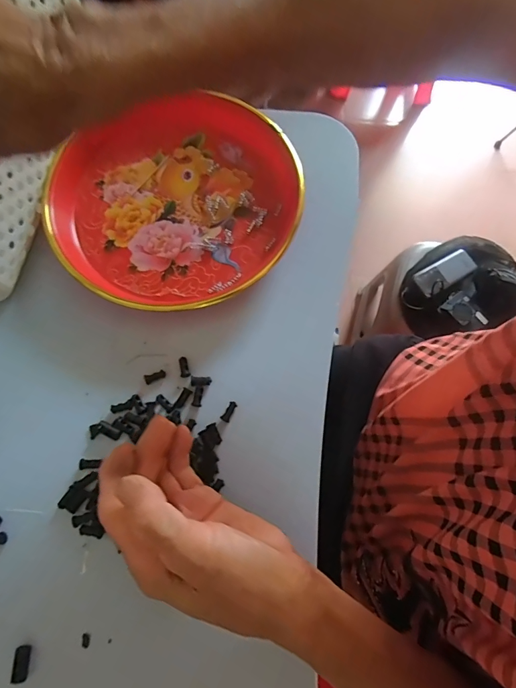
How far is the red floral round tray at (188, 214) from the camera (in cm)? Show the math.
Opposite edges: (42, 201), (304, 201)
Actual span ≈ 23.9 cm
Span in the image = 304 − 42 = 262 px
Focal length ≈ 380 px
Distance = focal length × actual span / span in the image = 380 × 23.9 / 262 = 34.7 cm
